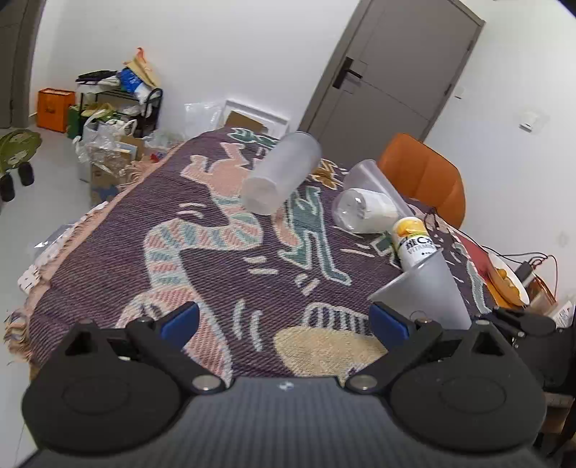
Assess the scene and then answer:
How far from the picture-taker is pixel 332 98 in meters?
1.567

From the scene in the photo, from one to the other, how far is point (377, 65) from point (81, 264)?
6.083 feet

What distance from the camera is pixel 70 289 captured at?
0.163 m

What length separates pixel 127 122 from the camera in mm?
1298

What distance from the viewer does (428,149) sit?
0.916 meters

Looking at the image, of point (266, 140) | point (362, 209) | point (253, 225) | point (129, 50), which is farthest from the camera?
point (129, 50)

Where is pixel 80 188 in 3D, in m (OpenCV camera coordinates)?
(-1.186, -0.301, 1.190)

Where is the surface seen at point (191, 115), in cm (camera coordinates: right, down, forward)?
(-57.8, -76.9, 145.2)

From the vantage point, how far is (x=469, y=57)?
1233 millimetres

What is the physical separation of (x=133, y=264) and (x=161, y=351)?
0.171 m

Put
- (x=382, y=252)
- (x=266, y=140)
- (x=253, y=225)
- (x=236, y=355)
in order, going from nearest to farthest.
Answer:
(x=236, y=355)
(x=253, y=225)
(x=382, y=252)
(x=266, y=140)

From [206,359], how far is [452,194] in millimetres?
1077

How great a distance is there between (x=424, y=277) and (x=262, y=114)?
1708 millimetres

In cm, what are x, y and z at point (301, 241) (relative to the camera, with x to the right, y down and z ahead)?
(2.1, 0.1, 34.0)

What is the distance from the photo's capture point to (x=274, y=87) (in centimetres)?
154.5

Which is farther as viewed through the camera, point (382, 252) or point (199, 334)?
point (382, 252)

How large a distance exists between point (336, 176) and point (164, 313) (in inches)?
18.22

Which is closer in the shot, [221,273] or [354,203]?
[221,273]

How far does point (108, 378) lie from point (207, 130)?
1679mm

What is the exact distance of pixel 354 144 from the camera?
175.3 centimetres

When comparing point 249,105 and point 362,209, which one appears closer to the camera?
point 362,209

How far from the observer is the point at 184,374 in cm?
6.2

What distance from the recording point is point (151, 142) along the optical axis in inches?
53.61
